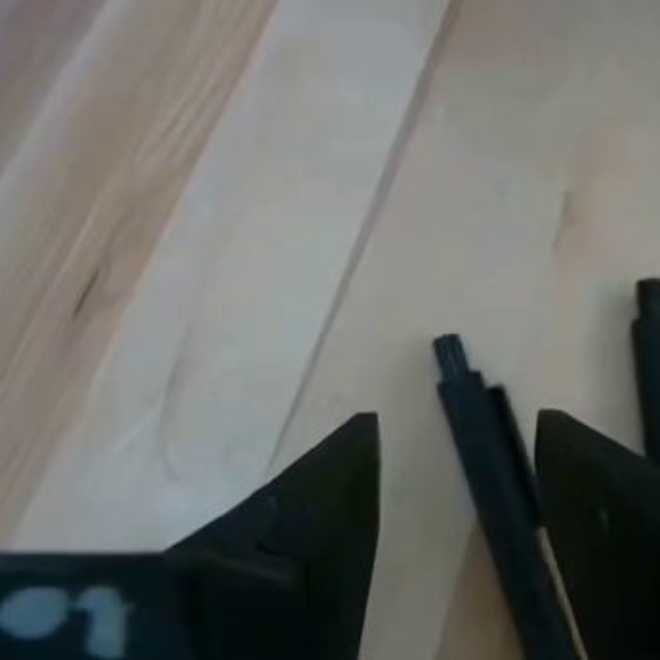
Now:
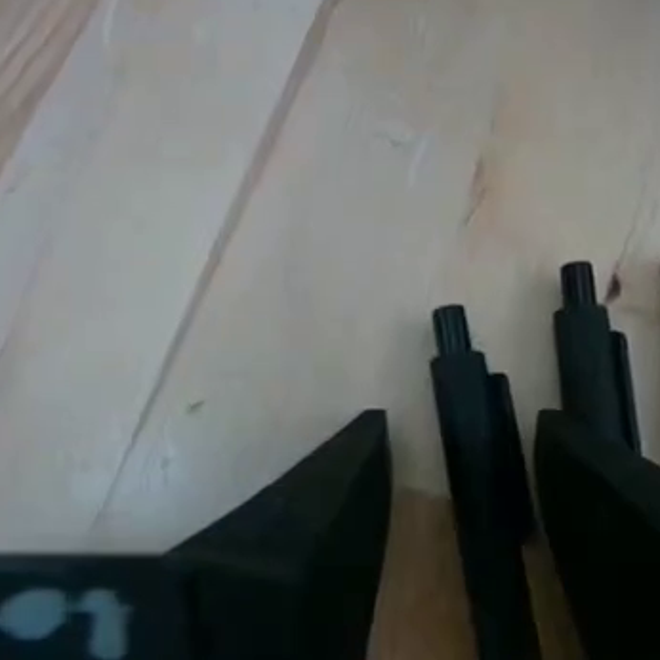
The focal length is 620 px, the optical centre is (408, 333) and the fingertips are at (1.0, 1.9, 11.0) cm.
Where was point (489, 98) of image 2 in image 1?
[572, 146]
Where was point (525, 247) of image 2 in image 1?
[609, 266]
